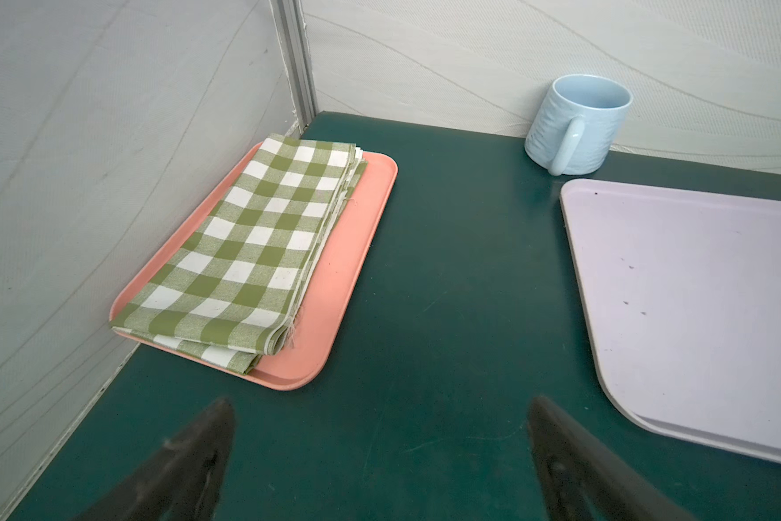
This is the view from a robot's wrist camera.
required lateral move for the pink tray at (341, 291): left
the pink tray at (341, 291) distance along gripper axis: 18 cm
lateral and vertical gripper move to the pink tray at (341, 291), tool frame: left 4 cm and down 8 cm
